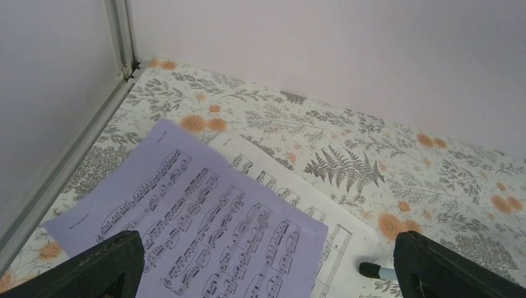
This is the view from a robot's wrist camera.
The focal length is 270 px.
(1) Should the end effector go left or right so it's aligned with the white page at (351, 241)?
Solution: right
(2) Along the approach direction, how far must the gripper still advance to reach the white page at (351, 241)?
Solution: Estimated 0.229 m.
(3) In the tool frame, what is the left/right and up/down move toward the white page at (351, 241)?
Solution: It's 0.123 m to the right and 0.219 m down.
